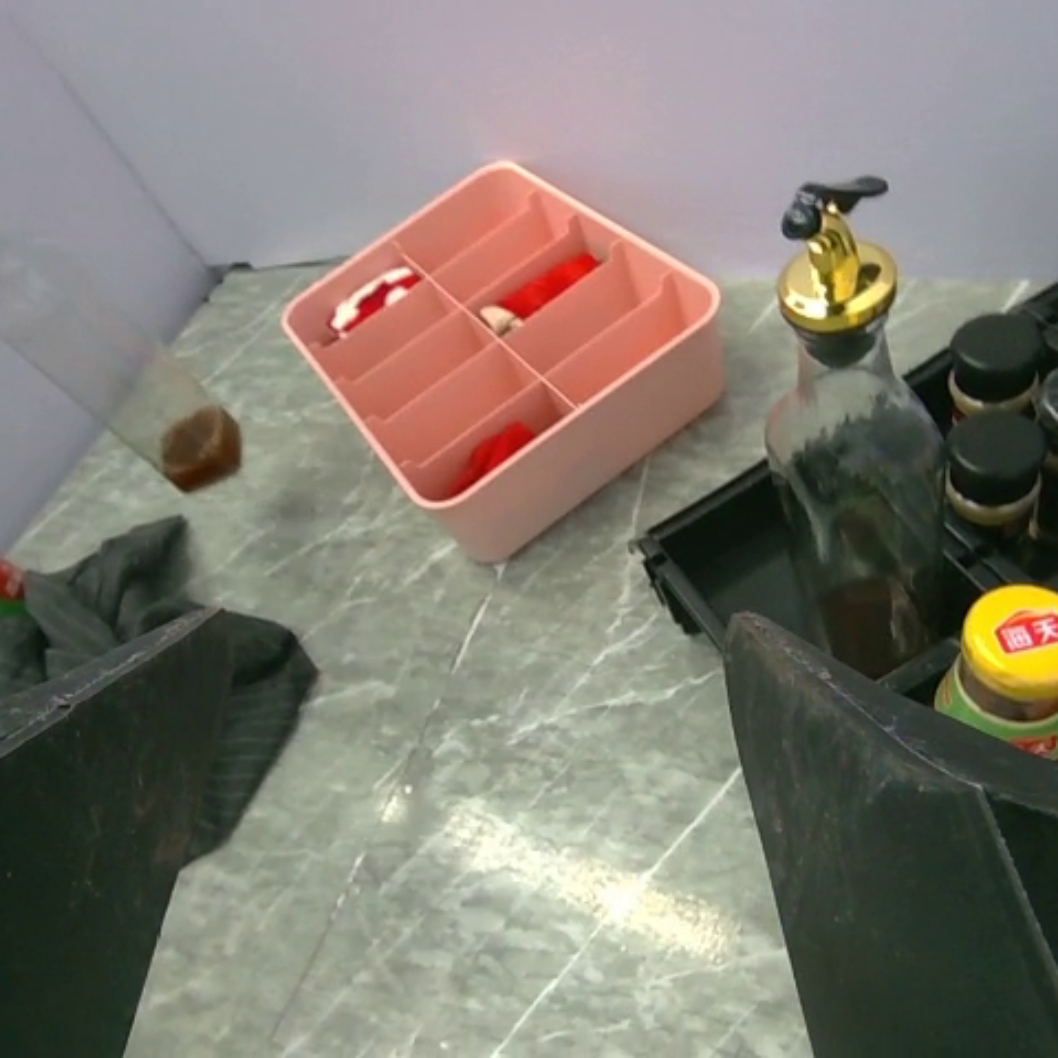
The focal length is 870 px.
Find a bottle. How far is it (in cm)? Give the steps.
Pixel: (851, 439)
Edges: (767, 447), (927, 412)
Span in pixels = sqrt((927 - 767)^2 + (447 - 412)^2) = 164 px
True span: about 5.7 cm
Distance = focal length * true span / span in pixels = 870 * 5.7 / 164 = 30.2 cm
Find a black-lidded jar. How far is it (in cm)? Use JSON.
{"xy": [995, 347], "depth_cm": 42.0}
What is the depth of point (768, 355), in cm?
61.3
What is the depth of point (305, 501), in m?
0.699
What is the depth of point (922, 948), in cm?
7.8
